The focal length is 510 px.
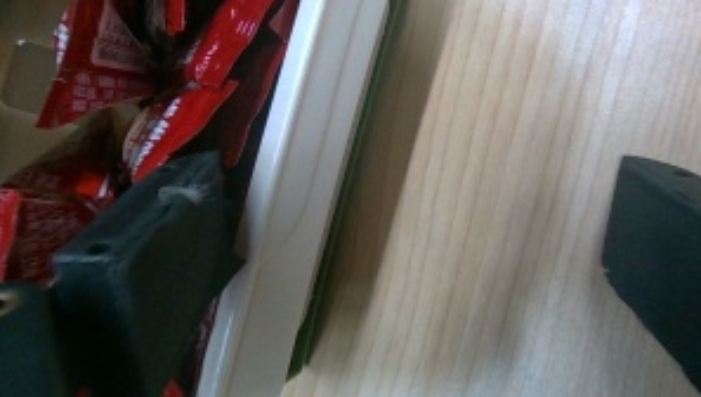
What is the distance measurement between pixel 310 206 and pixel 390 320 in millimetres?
58

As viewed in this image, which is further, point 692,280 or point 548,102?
point 548,102

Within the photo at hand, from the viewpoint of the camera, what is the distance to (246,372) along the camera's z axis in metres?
0.12

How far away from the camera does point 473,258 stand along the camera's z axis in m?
0.14

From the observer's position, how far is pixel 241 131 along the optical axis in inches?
4.10

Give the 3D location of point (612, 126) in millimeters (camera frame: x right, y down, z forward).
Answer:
(62, -17, 119)

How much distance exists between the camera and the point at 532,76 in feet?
0.44

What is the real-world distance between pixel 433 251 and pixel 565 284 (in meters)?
0.04

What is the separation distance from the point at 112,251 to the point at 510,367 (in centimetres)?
10.3

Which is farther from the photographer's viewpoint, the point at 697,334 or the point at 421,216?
the point at 421,216

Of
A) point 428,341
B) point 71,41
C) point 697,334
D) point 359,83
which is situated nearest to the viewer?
point 697,334

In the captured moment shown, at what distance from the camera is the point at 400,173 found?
0.535 ft

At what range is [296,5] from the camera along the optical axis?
0.371 feet

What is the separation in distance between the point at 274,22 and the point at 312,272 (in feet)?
0.20

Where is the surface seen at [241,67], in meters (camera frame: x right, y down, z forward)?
(-0.025, -0.030, 0.116)

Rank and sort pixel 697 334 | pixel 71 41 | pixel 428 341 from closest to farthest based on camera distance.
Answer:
pixel 697 334 < pixel 71 41 < pixel 428 341

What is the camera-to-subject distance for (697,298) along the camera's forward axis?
2.88 inches

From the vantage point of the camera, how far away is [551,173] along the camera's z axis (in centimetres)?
12.8

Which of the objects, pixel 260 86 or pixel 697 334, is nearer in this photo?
pixel 697 334

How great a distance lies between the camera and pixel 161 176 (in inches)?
3.38

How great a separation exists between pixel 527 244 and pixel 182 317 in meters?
0.09

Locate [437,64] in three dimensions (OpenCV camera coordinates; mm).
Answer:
(27, -42, 157)
